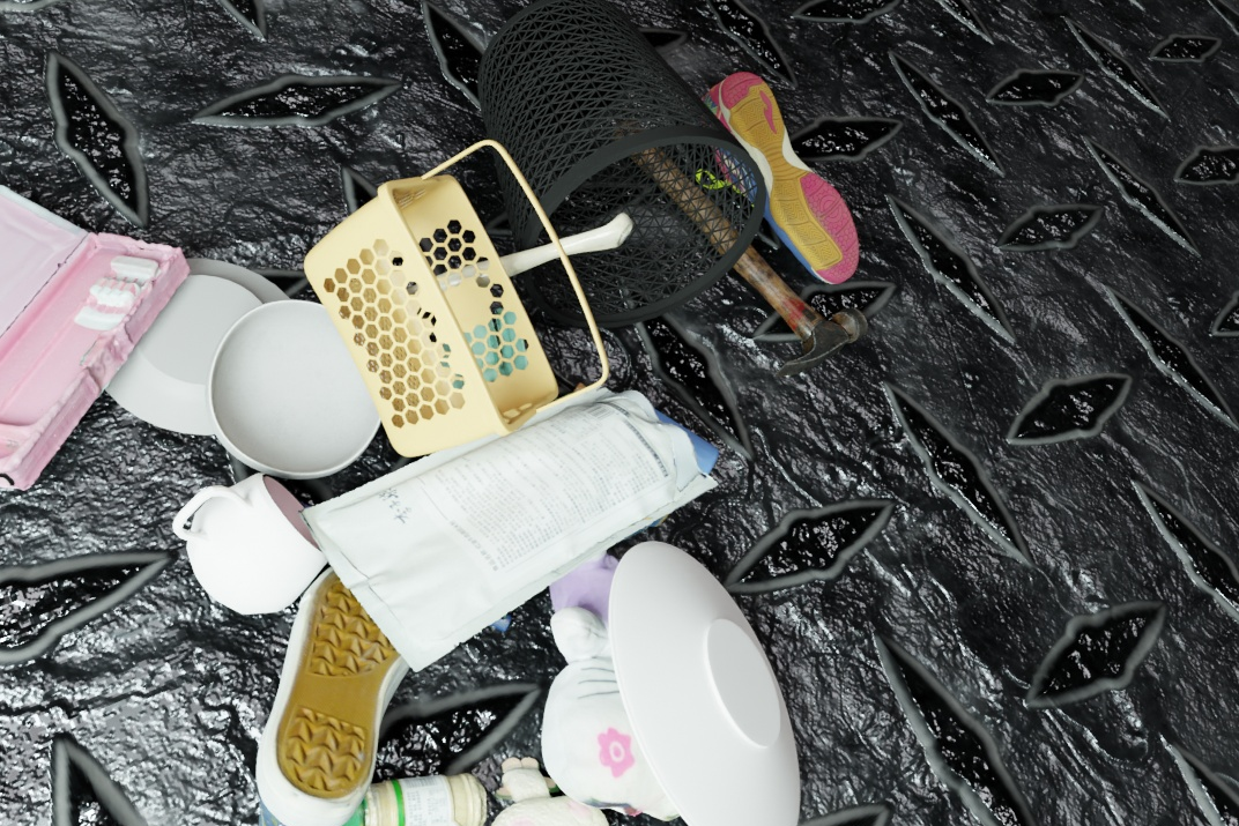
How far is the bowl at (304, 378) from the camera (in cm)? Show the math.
Endpoints: (293, 300), (293, 479)
Real size ≈ 13.6 cm
Size in pixels = 479 − 300 = 179 px
Focal length ≈ 1060 px
Distance from the camera = focal length × real size / size in pixels = 1060 × 13.6 / 179 = 80.5 cm
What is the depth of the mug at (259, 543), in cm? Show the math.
Endpoints: (216, 486), (278, 612)
Real size ≈ 9.4 cm
Size in pixels = √((278 − 216)² + (612 − 486)²) = 140 px
Distance from the camera = focal length × real size / size in pixels = 1060 × 9.4 / 140 = 71.2 cm
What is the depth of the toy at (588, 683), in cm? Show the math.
Endpoints: (597, 556), (662, 819)
Real size ≈ 19.1 cm
Size in pixels = √((662 − 597)² + (819 − 556)²) = 271 px
Distance from the camera = focal length × real size / size in pixels = 1060 × 19.1 / 271 = 74.7 cm
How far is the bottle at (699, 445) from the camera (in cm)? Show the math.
Endpoints: (575, 388), (717, 460)
Real size ≈ 13.5 cm
Size in pixels = √((717 − 575)² + (460 − 388)²) = 159 px
Distance from the camera = focal length × real size / size in pixels = 1060 × 13.5 / 159 = 90.0 cm
